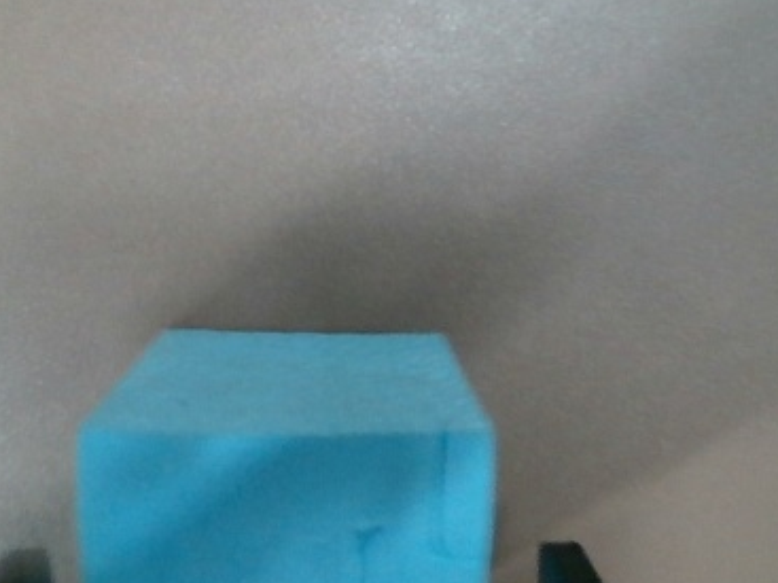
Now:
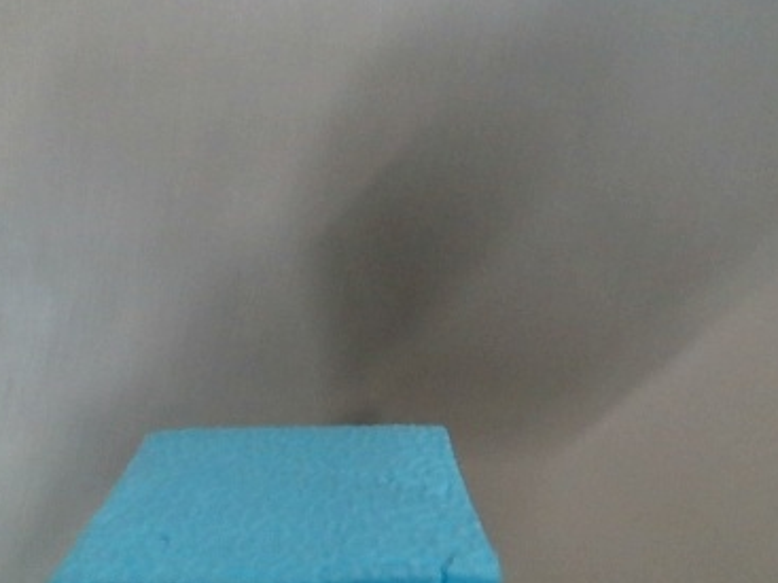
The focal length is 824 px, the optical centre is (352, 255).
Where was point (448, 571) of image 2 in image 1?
moved
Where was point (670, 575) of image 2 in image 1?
out of view
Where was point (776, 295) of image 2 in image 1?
out of view
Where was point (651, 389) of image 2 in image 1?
out of view
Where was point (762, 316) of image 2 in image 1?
out of view
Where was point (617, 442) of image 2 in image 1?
out of view
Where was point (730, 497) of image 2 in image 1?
out of view
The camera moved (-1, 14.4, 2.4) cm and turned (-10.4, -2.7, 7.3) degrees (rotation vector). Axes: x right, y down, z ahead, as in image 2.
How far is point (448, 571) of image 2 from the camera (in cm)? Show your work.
Match in image 1: it moved, so can't triangulate
Depth by eye ≈ 10.3 cm
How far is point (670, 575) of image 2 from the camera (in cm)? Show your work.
Match in image 1: out of view, so can't triangulate
Depth by eye ≈ 22.7 cm
